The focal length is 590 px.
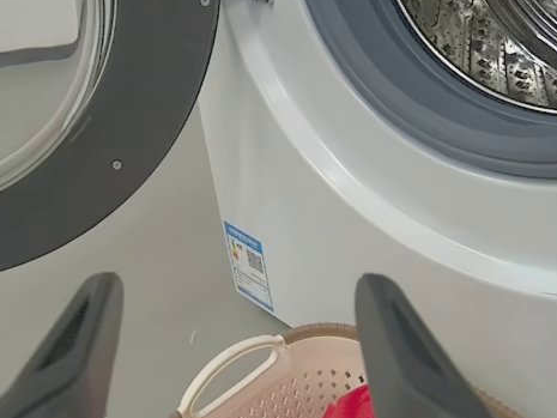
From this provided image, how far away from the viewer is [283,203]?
1.919ft

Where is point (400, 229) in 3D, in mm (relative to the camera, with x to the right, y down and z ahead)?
(97, 17, 491)

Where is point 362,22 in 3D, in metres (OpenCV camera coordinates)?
(0.063, -0.145, 0.476)

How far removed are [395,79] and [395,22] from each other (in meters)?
0.078

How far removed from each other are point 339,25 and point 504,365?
0.951 ft

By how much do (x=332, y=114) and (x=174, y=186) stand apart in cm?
59.1

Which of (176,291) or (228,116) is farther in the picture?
(176,291)

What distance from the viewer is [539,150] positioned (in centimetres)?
38.8

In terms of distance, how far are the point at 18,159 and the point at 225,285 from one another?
0.427 metres

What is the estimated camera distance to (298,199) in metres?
0.565

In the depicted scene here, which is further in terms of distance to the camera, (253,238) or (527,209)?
(253,238)

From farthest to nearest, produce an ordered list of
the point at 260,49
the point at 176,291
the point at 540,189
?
1. the point at 176,291
2. the point at 260,49
3. the point at 540,189

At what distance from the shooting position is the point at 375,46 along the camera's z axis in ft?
1.550

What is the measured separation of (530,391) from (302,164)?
0.258 m

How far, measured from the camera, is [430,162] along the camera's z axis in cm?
45.6

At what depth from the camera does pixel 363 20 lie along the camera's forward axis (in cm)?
47.6

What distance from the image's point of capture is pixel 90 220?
0.503 m

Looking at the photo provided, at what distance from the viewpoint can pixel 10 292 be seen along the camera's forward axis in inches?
33.94

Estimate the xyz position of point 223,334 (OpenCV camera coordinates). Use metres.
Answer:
(-0.072, 0.160, 0.743)

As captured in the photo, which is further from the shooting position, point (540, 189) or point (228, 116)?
point (228, 116)

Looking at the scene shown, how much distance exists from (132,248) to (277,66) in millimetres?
497

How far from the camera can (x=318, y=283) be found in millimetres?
607

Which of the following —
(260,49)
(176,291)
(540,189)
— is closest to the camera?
(540,189)
